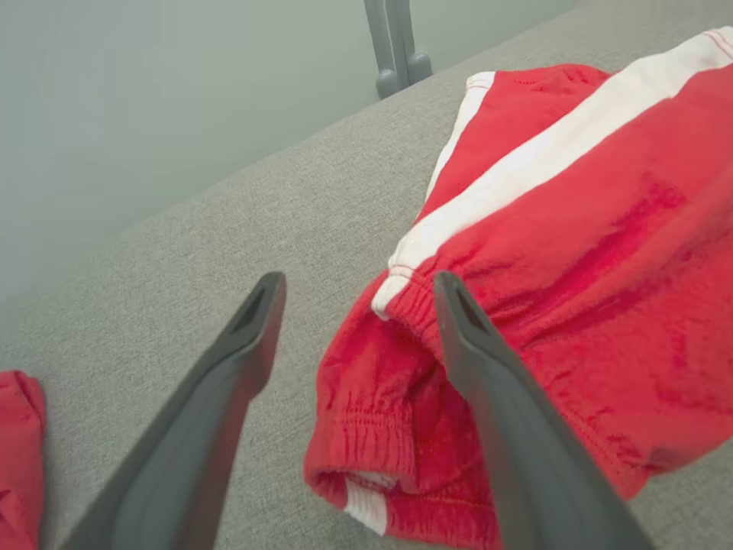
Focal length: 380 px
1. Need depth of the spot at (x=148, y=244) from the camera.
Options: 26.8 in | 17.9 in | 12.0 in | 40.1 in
12.0 in
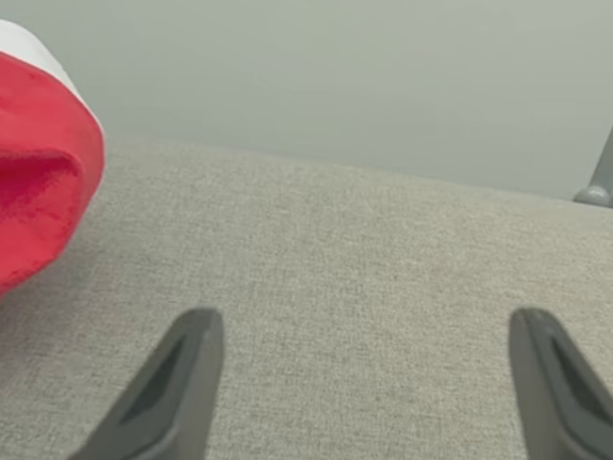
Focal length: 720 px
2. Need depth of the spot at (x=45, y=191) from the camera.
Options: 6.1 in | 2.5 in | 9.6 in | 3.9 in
9.6 in
